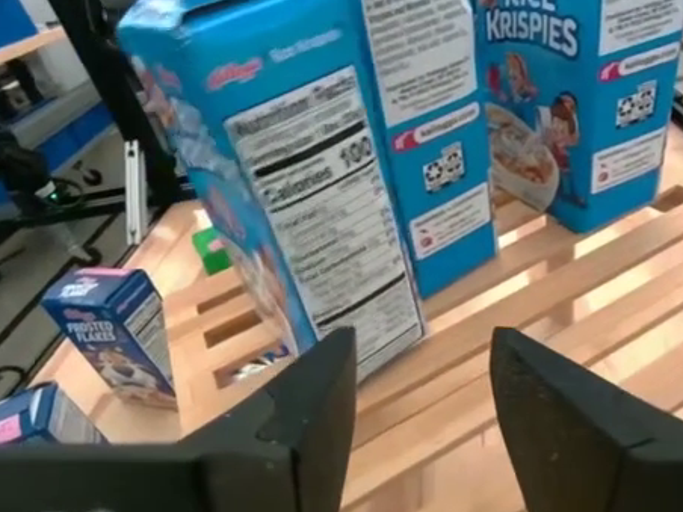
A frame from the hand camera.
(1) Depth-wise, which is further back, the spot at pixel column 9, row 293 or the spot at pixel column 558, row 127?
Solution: the spot at pixel column 9, row 293
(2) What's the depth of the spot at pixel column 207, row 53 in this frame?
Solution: 10.5 centimetres
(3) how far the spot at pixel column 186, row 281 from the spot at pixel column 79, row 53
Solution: 33.6 centimetres
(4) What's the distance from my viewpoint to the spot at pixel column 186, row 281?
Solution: 58.6 centimetres
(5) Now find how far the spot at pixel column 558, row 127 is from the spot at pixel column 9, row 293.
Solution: 288.2 centimetres
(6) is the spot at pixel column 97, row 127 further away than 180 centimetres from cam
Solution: yep
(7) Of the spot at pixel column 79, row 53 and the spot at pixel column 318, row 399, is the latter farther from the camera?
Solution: nope
